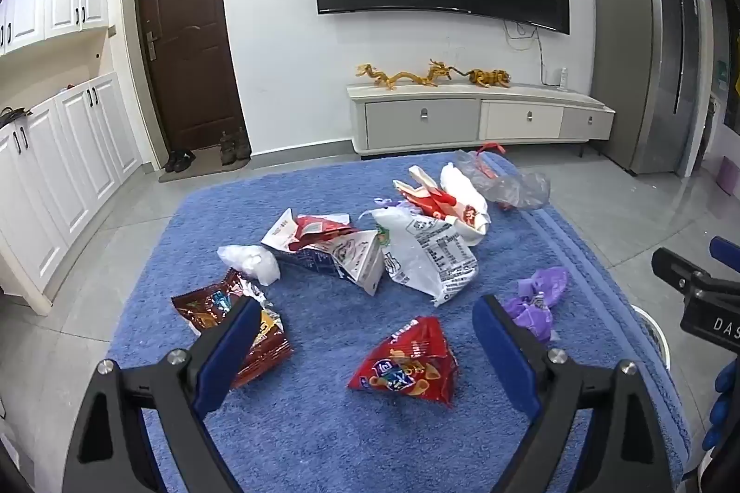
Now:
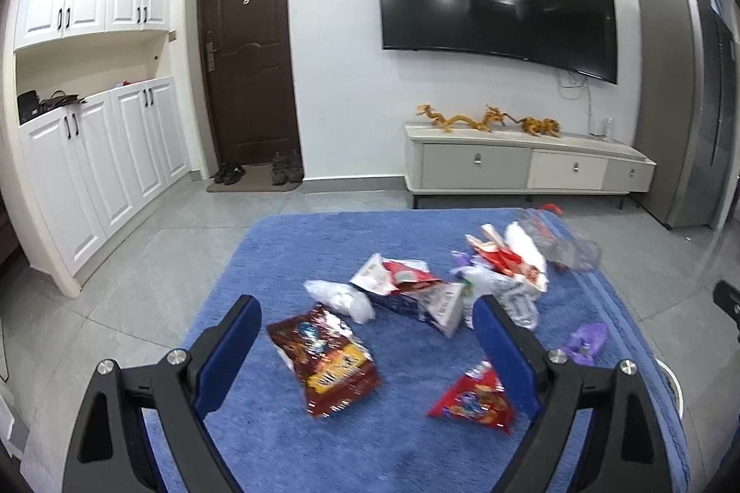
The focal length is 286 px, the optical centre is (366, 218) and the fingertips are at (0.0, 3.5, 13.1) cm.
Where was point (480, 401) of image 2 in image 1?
[405, 370]
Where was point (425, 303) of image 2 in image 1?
[339, 257]
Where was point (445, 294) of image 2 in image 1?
[361, 245]
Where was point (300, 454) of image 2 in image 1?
[218, 436]
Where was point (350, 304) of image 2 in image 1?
[257, 266]
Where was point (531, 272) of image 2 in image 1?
[467, 213]
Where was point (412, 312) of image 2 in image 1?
[330, 269]
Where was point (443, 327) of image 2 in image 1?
[359, 282]
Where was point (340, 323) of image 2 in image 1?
[253, 288]
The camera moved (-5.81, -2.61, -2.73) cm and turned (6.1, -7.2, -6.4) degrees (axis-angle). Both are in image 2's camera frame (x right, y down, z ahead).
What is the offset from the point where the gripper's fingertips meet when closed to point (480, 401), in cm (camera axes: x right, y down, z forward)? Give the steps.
Same point in image 1: (405, 370)
Lens distortion: too large to triangulate
Depth ≈ 17.7 cm
Right of the camera ≈ 8.9 cm
Down from the camera ≈ 14.4 cm
From the fingertips = (right, down, depth) - fingertips = (8.9, 14.4, 17.7) - (0.0, 3.5, 13.1) = (8.9, 10.9, 4.6) cm
Would closing now pinch that exact spot? no
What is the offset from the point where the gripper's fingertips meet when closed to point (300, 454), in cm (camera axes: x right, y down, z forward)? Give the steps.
Same point in image 1: (218, 436)
Lens distortion: too large to triangulate
Depth ≈ 17.0 cm
Right of the camera ≈ -5.4 cm
Down from the camera ≈ 19.4 cm
From the fingertips = (right, down, depth) - fingertips = (-5.4, 19.4, 17.0) - (0.0, 3.5, 13.1) = (-5.4, 15.9, 3.9) cm
Would closing now pinch that exact spot? no
